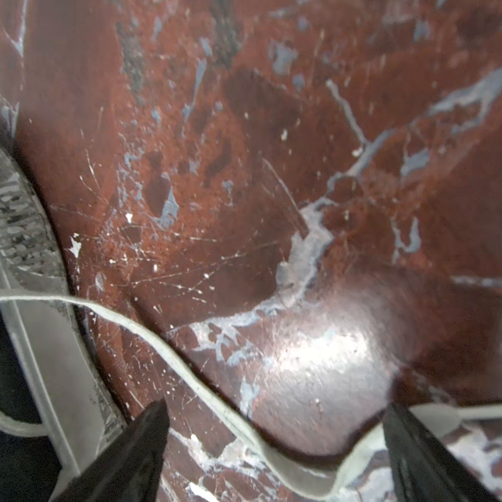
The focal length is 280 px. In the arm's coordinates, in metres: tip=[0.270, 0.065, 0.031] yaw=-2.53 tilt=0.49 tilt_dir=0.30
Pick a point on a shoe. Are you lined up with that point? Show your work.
Shoe: pixel (37, 419)
Going straight down, the gripper lands at: (295, 368)
Offset right in the image ≈ -0.125 m
Offset up in the image ≈ -0.044 m
Image right, in the arm's axes = (cos(yaw), sin(yaw)) = (cos(-2.53), sin(-2.53)) = (-0.819, -0.574)
Image up, in the arm's axes = (-sin(yaw), cos(yaw)) = (0.574, -0.819)
Move = offset right × image right + offset up × image up = -0.125 × (-0.819, -0.574) + (-0.044) × (0.574, -0.819) = (0.077, 0.108) m
Goal = tip + move = (0.270, 0.065) + (0.077, 0.108) = (0.347, 0.173) m
Length of the move = √(0.077² + 0.108²) = 0.133 m
Lined up (within 0.02 m)? 0.133 ≥ 0.02, so no
